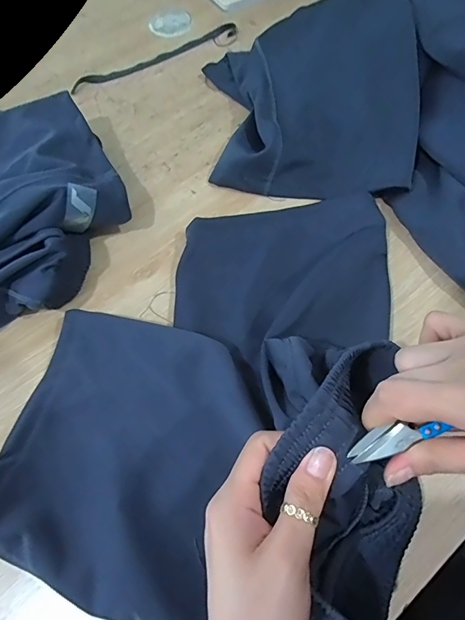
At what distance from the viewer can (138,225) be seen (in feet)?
1.433

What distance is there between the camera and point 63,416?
0.345 m

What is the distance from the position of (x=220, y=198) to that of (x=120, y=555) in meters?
0.354

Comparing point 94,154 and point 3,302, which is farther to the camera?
point 94,154

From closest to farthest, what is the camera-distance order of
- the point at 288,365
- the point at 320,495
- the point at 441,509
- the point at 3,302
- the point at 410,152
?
the point at 320,495 → the point at 288,365 → the point at 441,509 → the point at 3,302 → the point at 410,152

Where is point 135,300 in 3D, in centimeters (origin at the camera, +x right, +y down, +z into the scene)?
(-9.7, -0.9, 39.9)

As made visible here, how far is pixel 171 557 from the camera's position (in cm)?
28.6

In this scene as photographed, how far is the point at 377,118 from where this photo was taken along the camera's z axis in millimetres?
439

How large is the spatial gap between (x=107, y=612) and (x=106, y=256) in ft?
1.018

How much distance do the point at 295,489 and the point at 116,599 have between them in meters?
0.177

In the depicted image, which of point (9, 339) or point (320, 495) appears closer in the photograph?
point (320, 495)

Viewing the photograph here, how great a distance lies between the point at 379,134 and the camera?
435 mm

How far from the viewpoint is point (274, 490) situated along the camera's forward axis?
20.9cm

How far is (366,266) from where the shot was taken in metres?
0.387

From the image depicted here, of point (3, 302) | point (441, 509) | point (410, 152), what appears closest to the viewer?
point (441, 509)

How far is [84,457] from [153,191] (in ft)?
0.962

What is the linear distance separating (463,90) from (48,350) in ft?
1.594

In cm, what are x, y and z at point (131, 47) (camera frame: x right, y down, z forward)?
(-14.6, -38.2, 57.5)

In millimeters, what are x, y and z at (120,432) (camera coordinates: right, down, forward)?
(-95, 104, 336)

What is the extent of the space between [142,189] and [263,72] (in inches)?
8.01

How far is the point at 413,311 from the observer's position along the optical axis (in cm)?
38.1

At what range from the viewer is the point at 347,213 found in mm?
417

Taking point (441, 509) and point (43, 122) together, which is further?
point (43, 122)
